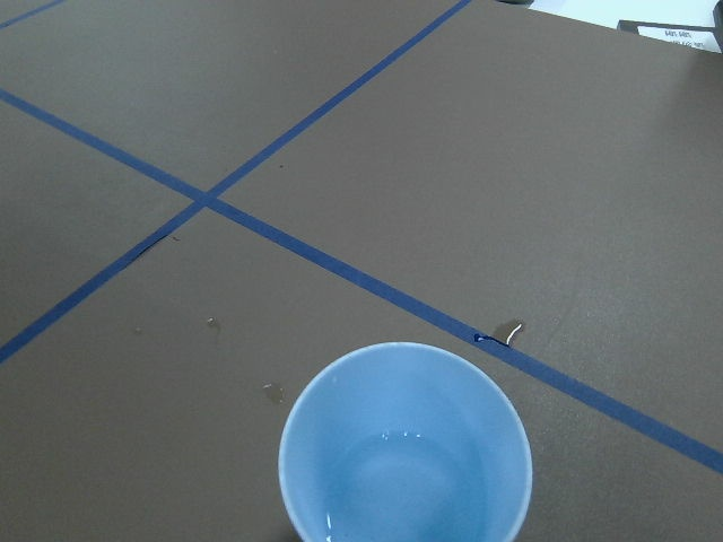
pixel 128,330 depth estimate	29 centimetres.
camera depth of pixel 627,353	27 centimetres.
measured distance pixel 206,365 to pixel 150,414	4 centimetres.
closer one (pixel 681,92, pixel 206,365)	Pixel 206,365.
